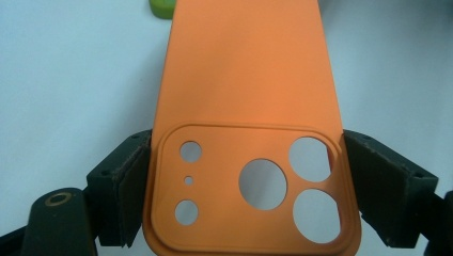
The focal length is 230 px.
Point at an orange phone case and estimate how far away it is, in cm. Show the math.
Pixel: (247, 97)
Edge pixels: (154, 127), (341, 127)
Span in the image = 341 - 154 = 187 px
Physical span ≈ 6.8 cm
Depth = focal length * physical span / span in the image = 230 * 6.8 / 187 = 8.4 cm
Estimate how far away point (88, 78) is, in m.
0.186
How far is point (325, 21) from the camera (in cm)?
22.9
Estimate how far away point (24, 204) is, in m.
0.149
